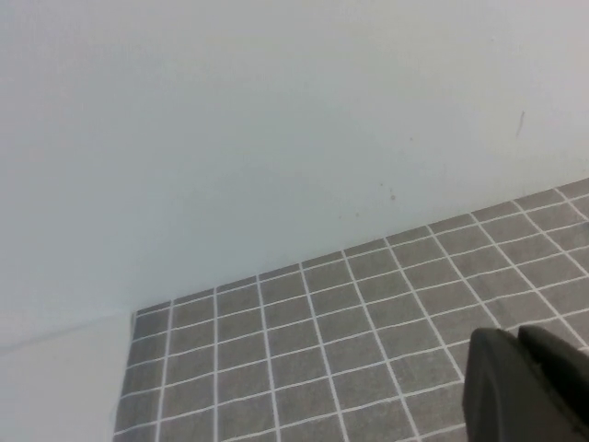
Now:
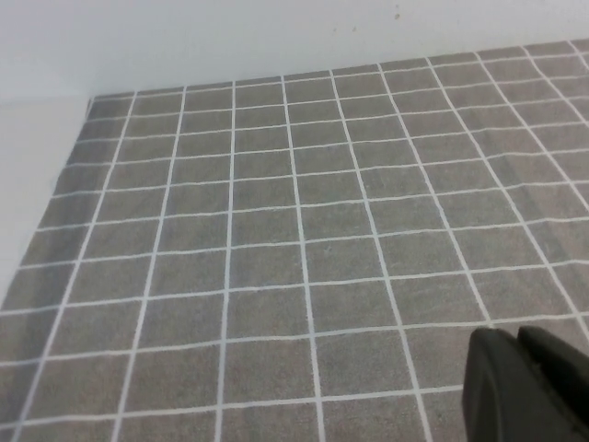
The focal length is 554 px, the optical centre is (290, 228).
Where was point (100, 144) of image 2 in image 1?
[148, 365]
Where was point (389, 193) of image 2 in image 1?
[421, 384]
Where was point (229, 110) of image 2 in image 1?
[258, 309]
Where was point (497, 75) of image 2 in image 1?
[494, 235]
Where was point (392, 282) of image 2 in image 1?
out of view
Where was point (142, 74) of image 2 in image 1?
[176, 285]
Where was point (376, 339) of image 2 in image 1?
out of view
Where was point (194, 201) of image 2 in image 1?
[241, 419]
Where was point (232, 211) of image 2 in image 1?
[278, 426]
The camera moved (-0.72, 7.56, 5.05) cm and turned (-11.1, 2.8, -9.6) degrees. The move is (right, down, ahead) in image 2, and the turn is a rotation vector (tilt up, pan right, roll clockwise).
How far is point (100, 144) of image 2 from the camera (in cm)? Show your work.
In image 1: (148, 365)
Lens distortion: small
Corrected for the turn = (148, 365) rotated by (11.1, -2.8, 9.6) degrees = (111, 229)
Shift in y = 229 − 144 = 85 px
Pixels from centre = 229 − 228 = 1 px
Depth = (focal length × move down − pixels from centre × move ahead) / shift = (554 × 7.56 − 1 × 5.05) / 85 = (4188.24 − 5.05) / 85 = 4183.19 / 85 = 49.2 cm
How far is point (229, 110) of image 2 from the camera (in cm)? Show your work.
In image 1: (258, 309)
Lens distortion: small
Corrected for the turn = (258, 309) rotated by (11.1, -2.8, 9.6) degrees = (227, 193)
Shift in y = 193 − 110 = 83 px
Pixels from centre = 193 − 228 = -35 px
Depth = (focal length × move down − pixels from centre × move ahead) / shift = (554 × 7.56 − (-35) × 5.05) / 83 = (4188.24 − (-176.75)) / 83 = 4364.99 / 83 = 52.6 cm
